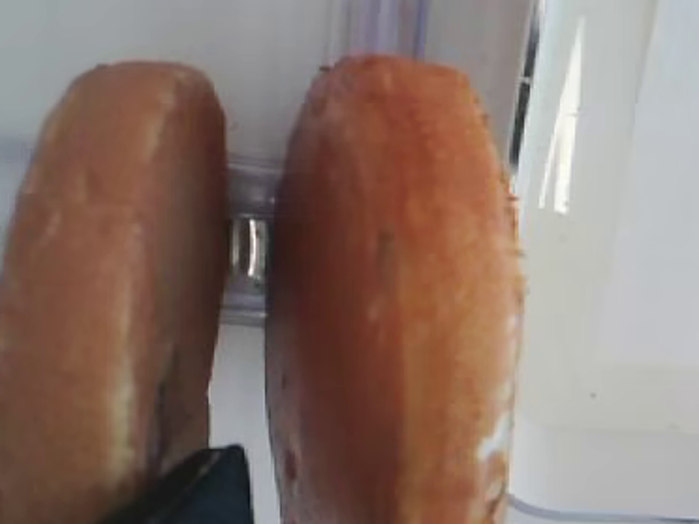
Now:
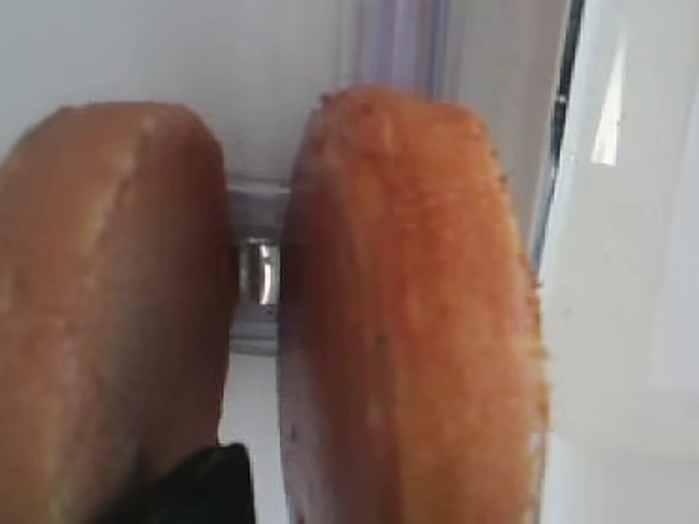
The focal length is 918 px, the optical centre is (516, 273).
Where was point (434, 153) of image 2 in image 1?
[428, 95]
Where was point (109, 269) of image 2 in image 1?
[159, 178]
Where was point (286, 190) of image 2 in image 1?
[278, 166]
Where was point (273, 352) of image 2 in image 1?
[261, 322]
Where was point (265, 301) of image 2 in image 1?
[253, 273]
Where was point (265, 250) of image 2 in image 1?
[254, 225]
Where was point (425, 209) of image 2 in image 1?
[422, 136]
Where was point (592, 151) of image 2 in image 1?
[551, 142]
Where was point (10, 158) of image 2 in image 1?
[68, 95]
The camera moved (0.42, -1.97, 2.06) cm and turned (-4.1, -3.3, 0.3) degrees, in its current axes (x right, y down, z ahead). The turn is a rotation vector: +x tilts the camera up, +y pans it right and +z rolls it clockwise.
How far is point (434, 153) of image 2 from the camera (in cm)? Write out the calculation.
Same point in image 1: (428, 95)
Lens distortion: small
With the camera's turn undone = (428, 95) rotated by (4.1, 3.3, -0.3) degrees = (479, 27)
Parallax in y = 27 - 153 = -126 px
Pixels from centre = 27 - 273 = -246 px
Depth = (focal length × move down - pixels from centre × move ahead) / parallax = (918 × (-1.97) - (-246) × 2.06) / (-126) = (-1808.46 - (-506.76)) / (-126) = -1301.7 / (-126) = 10.3 cm
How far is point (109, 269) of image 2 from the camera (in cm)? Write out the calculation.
Same point in image 1: (159, 178)
Lens distortion: small
With the camera's turn undone = (159, 178) rotated by (4.1, 3.3, -0.3) degrees = (215, 115)
Parallax in y = 115 - 269 = -154 px
Pixels from centre = 115 - 273 = -158 px
Depth = (focal length × move down - pixels from centre × move ahead) / parallax = (918 × (-1.97) - (-158) × 2.06) / (-154) = (-1808.46 - (-325.48)) / (-154) = -1482.98 / (-154) = 9.6 cm
